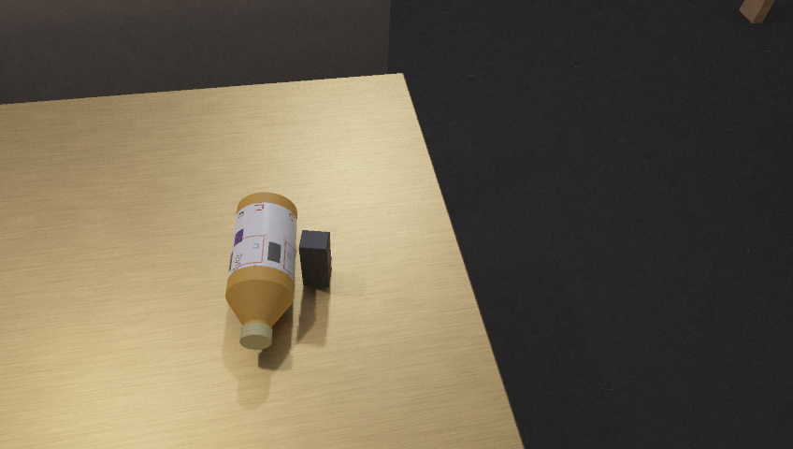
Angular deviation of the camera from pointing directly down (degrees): 39
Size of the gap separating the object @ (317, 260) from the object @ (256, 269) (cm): 0.7
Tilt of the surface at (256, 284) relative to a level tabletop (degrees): 32
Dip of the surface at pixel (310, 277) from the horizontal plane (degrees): 90
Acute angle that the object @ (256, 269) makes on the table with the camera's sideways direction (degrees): 86
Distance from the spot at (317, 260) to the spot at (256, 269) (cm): 6.4
